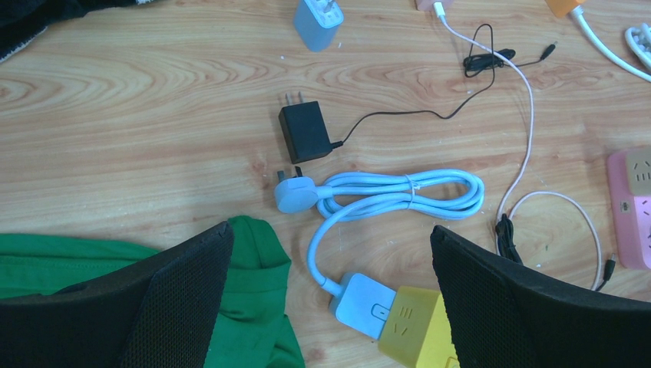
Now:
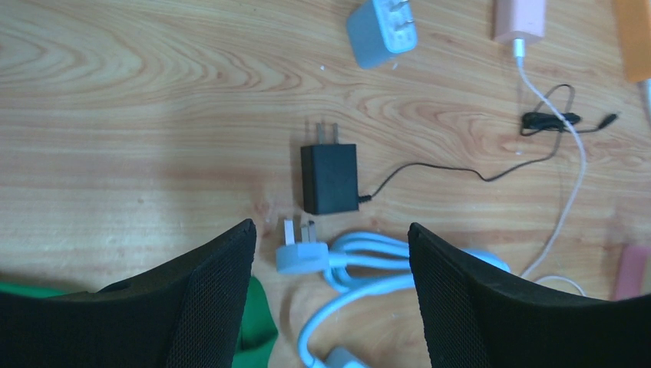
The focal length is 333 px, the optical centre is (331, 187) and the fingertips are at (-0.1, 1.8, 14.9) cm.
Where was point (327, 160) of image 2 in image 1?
[297, 118]
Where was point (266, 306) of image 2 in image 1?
[278, 242]
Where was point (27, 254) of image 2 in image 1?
[95, 221]
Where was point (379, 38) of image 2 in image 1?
[314, 21]
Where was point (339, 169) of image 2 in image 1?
[309, 123]
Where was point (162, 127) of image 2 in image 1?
[174, 119]
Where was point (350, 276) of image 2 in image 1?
[340, 205]
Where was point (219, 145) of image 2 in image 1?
[217, 125]
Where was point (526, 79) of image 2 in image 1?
[456, 32]
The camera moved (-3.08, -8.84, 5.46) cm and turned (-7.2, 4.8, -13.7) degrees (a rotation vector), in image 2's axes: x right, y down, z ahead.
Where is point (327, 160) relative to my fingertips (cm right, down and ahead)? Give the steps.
In image 1: (297, 118)
Lens distortion: small
Without the rotation = (297, 118) rotated by (7.2, -4.8, 13.7) degrees = (290, 62)
Disparity in y = 62 - 160 = -98 px
Pixels from centre = 62 - 187 = -125 px
Depth = (focal length * move down - pixels from centre * move ahead) / disparity = (333 * (-8.84) - (-125) * 5.46) / (-98) = (-2943.72 - (-682.5)) / (-98) = -2261.22 / (-98) = 23.1 cm
Right of the camera = (x - centre x) * depth / focal length = (327 - 331) * 23.1 / 333 = -0.3 cm
Down from the camera = (y - centre y) * depth / focal length = (160 - 187) * 23.1 / 333 = -1.9 cm
Offset = (right, down, depth) - fingertips = (-0.3, -1.9, 23.1) - (-0.1, 1.8, 14.9) = (-0.2, -3.7, 8.2) cm
Would closing now pinch that exact spot? no
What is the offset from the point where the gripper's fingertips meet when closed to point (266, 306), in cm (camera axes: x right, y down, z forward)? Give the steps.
In image 1: (278, 242)
Lens distortion: small
Without the rotation = (278, 242) rotated by (7.2, -4.8, 13.7) degrees = (243, 183)
Disparity in y = 183 - 306 = -123 px
Pixels from centre = 183 - 187 = -4 px
Depth = (focal length * move down - pixels from centre * move ahead) / disparity = (333 * (-8.84) - (-4) * 5.46) / (-123) = (-2943.72 - (-21.84)) / (-123) = -2921.88 / (-123) = 23.8 cm
Right of the camera = (x - centre x) * depth / focal length = (266 - 331) * 23.8 / 333 = -4.6 cm
Down from the camera = (y - centre y) * depth / focal length = (306 - 187) * 23.8 / 333 = 8.5 cm
Offset = (right, down, depth) - fingertips = (-4.6, 8.5, 23.8) - (-0.1, 1.8, 14.9) = (-4.5, 6.7, 8.9) cm
Would closing now pinch that exact spot? no
